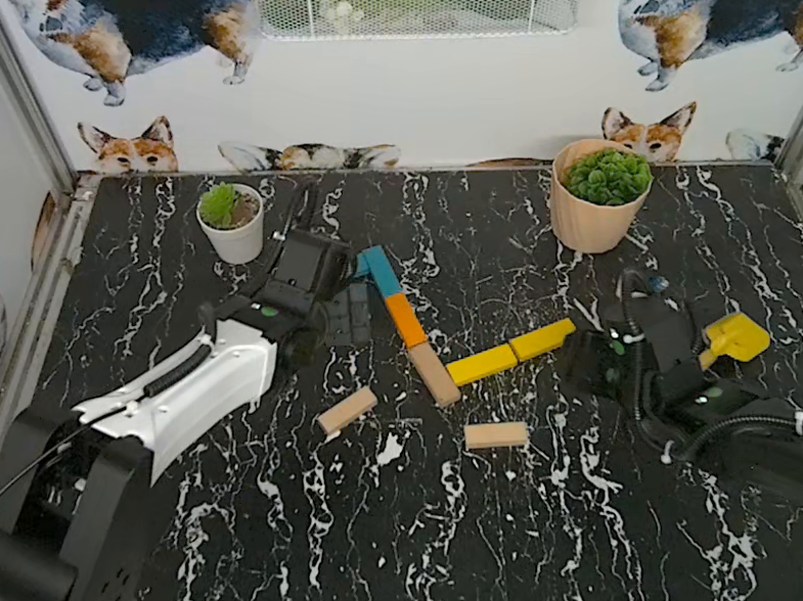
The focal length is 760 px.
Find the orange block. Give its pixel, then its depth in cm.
(408, 326), 104.3 cm
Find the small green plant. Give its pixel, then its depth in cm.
(219, 201), 105.3 cm
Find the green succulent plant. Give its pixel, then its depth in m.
(608, 177), 1.064 m
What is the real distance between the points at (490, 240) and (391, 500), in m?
0.43
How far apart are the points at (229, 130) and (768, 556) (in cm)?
95.2
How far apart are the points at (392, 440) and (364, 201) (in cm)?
40.7
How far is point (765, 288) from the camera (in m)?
1.09
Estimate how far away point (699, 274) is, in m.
1.11
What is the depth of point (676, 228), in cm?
117.1
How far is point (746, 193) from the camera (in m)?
1.22
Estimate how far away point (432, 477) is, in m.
0.92
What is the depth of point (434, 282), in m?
1.10
